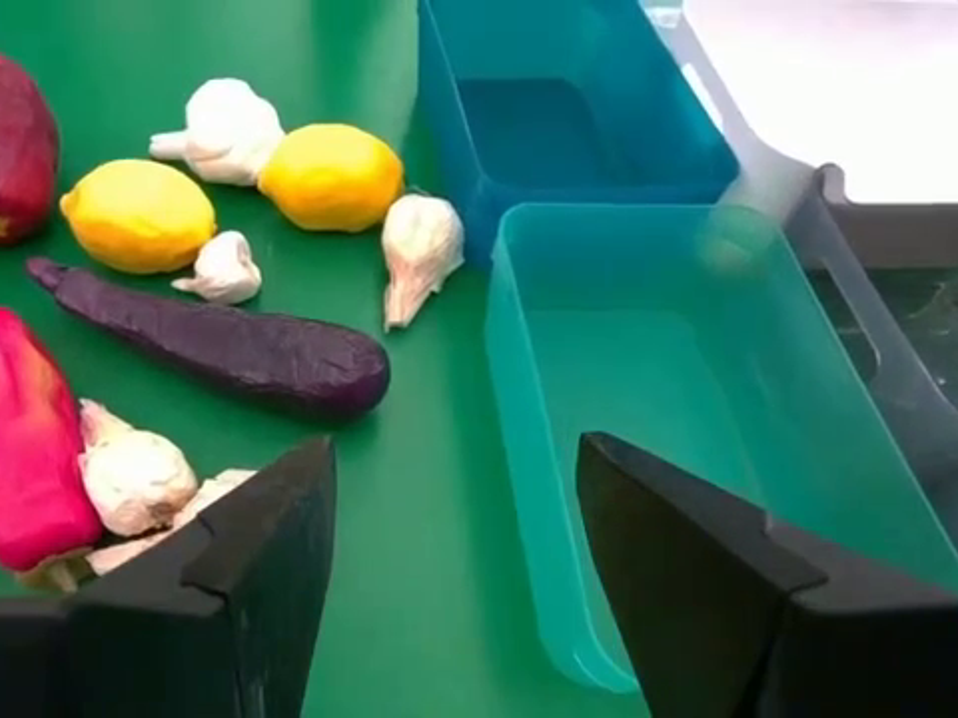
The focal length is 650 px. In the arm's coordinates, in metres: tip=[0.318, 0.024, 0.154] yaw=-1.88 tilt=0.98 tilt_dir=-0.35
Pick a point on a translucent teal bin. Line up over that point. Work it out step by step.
Translucent teal bin: at (661, 340)
Going straight down, the gripper lands at: (388, 656)
Error right in the image ≈ 0.134 m
Error up in the image ≈ 0.147 m
Image right, in the arm's axes = (cos(yaw), sin(yaw)) = (cos(-1.88), sin(-1.88)) = (-0.304, -0.953)
Image up, in the arm's axes = (-sin(yaw), cos(yaw)) = (0.953, -0.304)
Move = error right * image right + error up * image up = 0.134 * (-0.304, -0.953) + 0.147 * (0.953, -0.304) = (0.099, -0.172) m
New position = tip + move = (0.318, 0.024) + (0.099, -0.172) = (0.417, -0.148) m
Distance to move = sqrt(0.099^2 + (-0.172)^2) = 0.198 m
Lined up before moving (within 0.02 m)? 0.198 >= 0.02, so no
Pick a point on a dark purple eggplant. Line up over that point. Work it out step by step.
Dark purple eggplant: at (306, 365)
Going straight down, the gripper lands at: (388, 656)
Error right in the image ≈ -0.036 m
Error up in the image ≈ 0.101 m
Image right, in the arm's axes = (cos(yaw), sin(yaw)) = (cos(-1.88), sin(-1.88)) = (-0.304, -0.953)
Image up, in the arm's axes = (-sin(yaw), cos(yaw)) = (0.953, -0.304)
Move = error right * image right + error up * image up = -0.036 * (-0.304, -0.953) + 0.101 * (0.953, -0.304) = (0.107, 0.004) m
New position = tip + move = (0.318, 0.024) + (0.107, 0.004) = (0.425, 0.028) m
Distance to move = sqrt(0.107^2 + 0.004^2) = 0.107 m
Lined up before moving (within 0.02 m)? 0.107 >= 0.02, so no
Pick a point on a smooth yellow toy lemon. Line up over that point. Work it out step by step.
Smooth yellow toy lemon: at (138, 210)
Going straight down, the gripper lands at: (388, 656)
Error right in the image ≈ -0.116 m
Error up in the image ≈ 0.174 m
Image right, in the arm's axes = (cos(yaw), sin(yaw)) = (cos(-1.88), sin(-1.88)) = (-0.304, -0.953)
Image up, in the arm's axes = (-sin(yaw), cos(yaw)) = (0.953, -0.304)
Move = error right * image right + error up * image up = -0.116 * (-0.304, -0.953) + 0.174 * (0.953, -0.304) = (0.201, 0.058) m
New position = tip + move = (0.318, 0.024) + (0.201, 0.058) = (0.519, 0.082) m
Distance to move = sqrt(0.201^2 + 0.058^2) = 0.209 m
Lined up before moving (within 0.02 m)? 0.209 >= 0.02, so no
